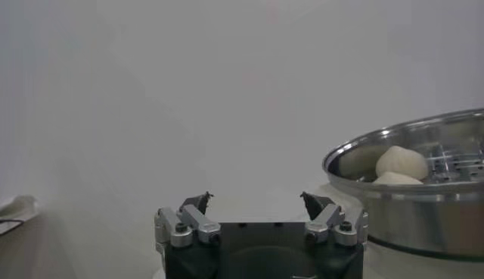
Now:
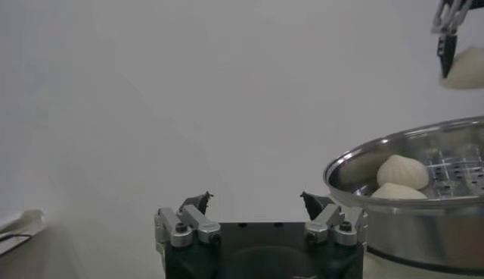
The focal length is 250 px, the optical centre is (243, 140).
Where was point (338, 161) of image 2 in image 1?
[338, 151]
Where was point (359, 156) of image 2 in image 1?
[359, 147]
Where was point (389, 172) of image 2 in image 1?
[389, 161]
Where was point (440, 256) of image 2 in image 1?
[439, 243]
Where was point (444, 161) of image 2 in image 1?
[444, 153]
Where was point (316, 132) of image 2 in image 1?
[315, 124]
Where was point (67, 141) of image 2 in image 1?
[62, 126]
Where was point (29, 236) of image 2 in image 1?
[21, 222]
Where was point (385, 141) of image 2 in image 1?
[385, 132]
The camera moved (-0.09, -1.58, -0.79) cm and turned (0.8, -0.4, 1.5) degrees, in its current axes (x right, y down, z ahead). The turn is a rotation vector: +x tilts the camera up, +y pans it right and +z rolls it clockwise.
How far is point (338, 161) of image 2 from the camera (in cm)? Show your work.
Match in image 1: (338, 151)
Lens distortion: small
Without the rotation = (338, 151) rotated by (-0.8, 0.4, -1.5) degrees = (340, 152)
Disparity in y = 152 - 161 = -9 px, too small to triangulate
Estimated depth ≈ 42.0 cm
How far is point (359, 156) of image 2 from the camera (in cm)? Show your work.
Match in image 1: (359, 147)
Lens distortion: small
Without the rotation = (359, 147) rotated by (-0.8, 0.4, -1.5) degrees = (361, 147)
Disparity in y = 147 - 156 = -9 px, too small to triangulate
Estimated depth ≈ 44.1 cm
